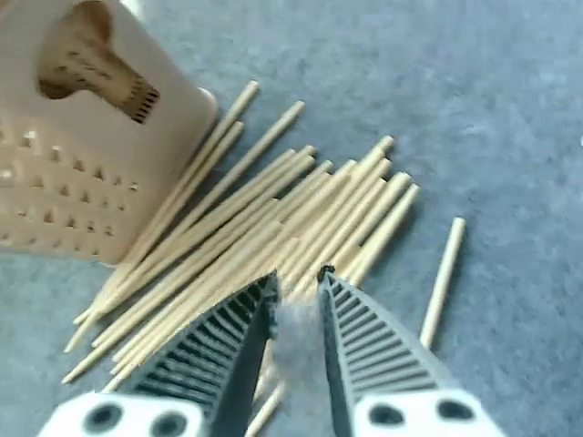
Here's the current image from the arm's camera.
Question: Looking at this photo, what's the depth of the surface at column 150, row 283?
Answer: 28 cm

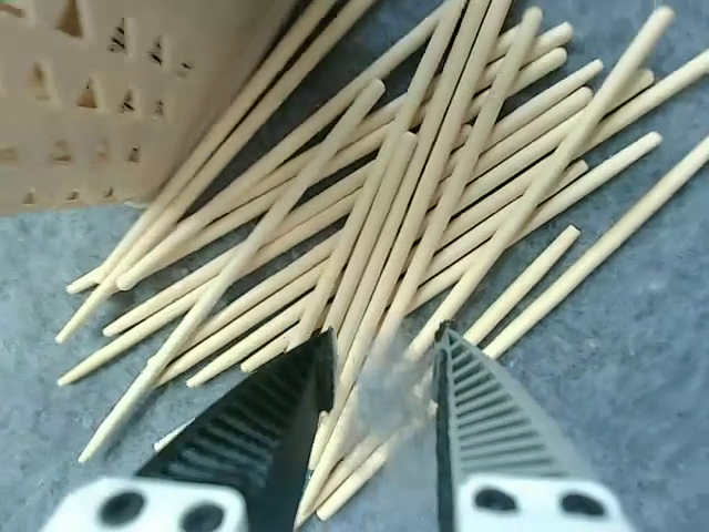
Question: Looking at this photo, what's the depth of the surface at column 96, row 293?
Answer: 20 cm

